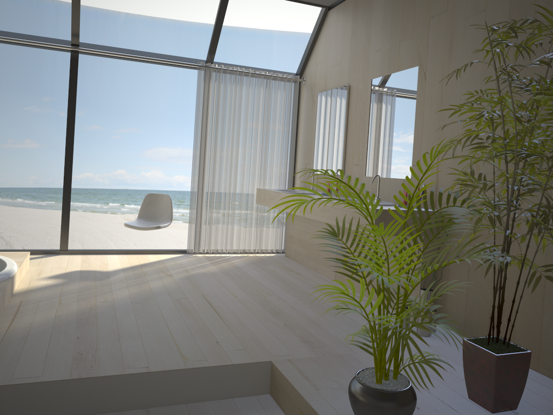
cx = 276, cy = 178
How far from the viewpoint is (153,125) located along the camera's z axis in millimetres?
15025

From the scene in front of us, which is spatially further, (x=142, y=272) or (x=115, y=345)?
(x=142, y=272)

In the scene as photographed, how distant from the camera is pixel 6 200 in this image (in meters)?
13.5

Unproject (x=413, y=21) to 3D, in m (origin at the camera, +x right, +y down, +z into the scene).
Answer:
(1.07, -1.22, 3.72)

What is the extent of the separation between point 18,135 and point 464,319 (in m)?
13.7

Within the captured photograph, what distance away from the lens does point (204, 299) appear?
3530 mm

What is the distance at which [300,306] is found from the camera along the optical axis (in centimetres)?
351

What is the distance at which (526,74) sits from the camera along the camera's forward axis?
2718 millimetres

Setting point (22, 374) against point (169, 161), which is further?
point (169, 161)

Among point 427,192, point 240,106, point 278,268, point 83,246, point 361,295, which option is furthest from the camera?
point 83,246

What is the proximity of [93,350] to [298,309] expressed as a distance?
147 centimetres

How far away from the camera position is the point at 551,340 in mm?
2486

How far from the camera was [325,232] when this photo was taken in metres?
2.09

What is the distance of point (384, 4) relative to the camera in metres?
4.12

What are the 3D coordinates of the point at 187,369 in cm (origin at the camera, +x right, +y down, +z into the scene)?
(-43, 92, 231)

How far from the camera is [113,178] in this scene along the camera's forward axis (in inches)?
580

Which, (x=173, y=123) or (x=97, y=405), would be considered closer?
(x=97, y=405)

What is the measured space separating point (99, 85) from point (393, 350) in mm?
14549

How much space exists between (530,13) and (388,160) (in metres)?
1.55

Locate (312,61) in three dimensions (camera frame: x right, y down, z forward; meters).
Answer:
(0.41, -1.33, 5.41)

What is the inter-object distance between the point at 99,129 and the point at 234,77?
10432mm

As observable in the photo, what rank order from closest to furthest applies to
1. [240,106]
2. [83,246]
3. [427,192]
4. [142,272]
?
[427,192] → [142,272] → [240,106] → [83,246]

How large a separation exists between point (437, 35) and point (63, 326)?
313 centimetres
